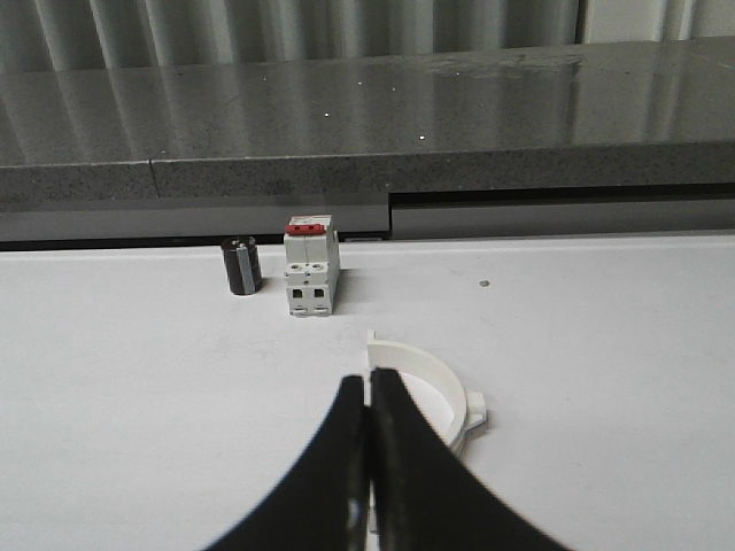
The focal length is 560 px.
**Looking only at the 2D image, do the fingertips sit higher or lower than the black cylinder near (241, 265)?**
The fingertips are lower in the 2D image.

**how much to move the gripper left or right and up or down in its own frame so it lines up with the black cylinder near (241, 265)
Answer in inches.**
Shift 4.4 inches to the left and 4.1 inches down.

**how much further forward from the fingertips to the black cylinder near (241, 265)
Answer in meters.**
0.362 meters from the fingertips.

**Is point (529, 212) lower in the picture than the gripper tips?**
No.

